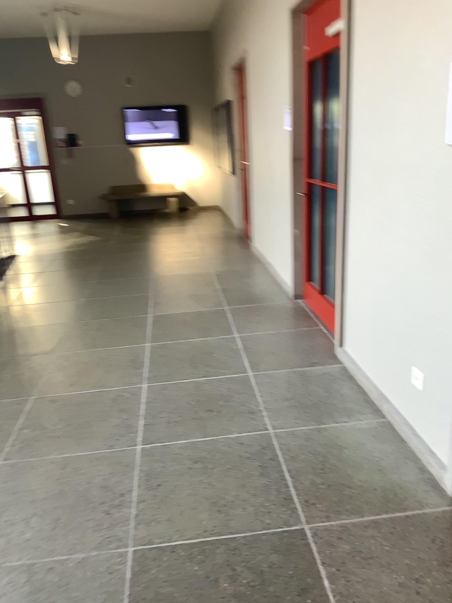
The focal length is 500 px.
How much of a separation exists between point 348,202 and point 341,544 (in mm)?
1901

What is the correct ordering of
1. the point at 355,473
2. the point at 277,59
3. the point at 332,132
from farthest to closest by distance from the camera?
the point at 277,59 > the point at 332,132 > the point at 355,473

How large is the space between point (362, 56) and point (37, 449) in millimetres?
2665

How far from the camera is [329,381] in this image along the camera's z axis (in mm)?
3105

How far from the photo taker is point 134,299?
16.0ft

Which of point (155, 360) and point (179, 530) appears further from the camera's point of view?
point (155, 360)

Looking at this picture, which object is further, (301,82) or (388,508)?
(301,82)

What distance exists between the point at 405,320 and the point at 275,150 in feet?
9.60

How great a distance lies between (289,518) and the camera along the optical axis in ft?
6.66

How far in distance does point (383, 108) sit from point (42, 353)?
9.38 ft

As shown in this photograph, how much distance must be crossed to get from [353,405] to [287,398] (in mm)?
376

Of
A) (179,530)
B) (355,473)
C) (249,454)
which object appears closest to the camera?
(179,530)

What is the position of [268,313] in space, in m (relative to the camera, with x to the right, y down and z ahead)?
(0.36, 0.12, 4.32)

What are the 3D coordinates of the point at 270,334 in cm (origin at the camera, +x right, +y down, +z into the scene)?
(34, 27, 387)

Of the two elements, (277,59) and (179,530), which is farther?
(277,59)

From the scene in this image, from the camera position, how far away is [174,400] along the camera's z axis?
299cm

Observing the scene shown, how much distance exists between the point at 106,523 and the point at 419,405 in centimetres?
148

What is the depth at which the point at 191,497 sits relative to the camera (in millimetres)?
2180

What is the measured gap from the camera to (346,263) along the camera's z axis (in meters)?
3.14

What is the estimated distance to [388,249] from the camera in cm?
254

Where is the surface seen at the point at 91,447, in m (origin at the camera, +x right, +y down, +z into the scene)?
(-0.69, 0.76, 2.57)

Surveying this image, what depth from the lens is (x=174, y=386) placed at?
3152 millimetres

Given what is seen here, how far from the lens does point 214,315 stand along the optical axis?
4332 millimetres
